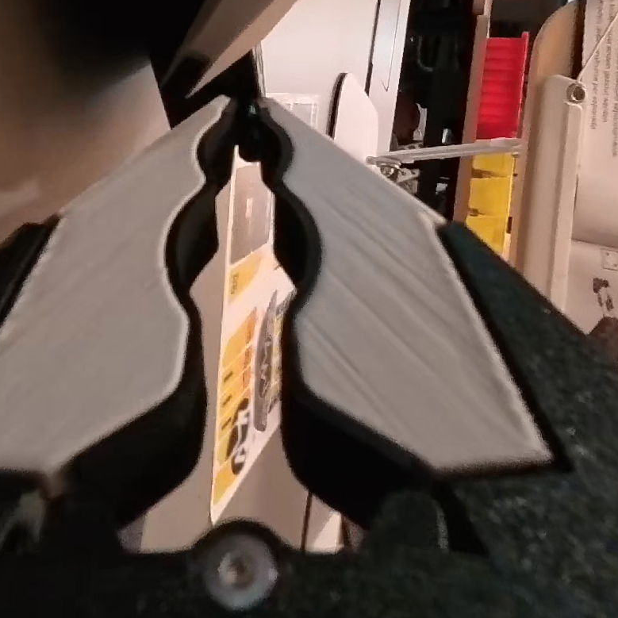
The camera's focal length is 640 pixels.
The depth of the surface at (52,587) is six centimetres.
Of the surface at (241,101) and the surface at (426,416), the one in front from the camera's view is the surface at (426,416).
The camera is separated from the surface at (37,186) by fourteen centimetres.
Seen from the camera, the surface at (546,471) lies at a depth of seven centimetres.
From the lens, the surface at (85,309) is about eight centimetres away.
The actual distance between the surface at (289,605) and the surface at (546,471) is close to three centimetres.
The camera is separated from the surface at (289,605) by six centimetres.
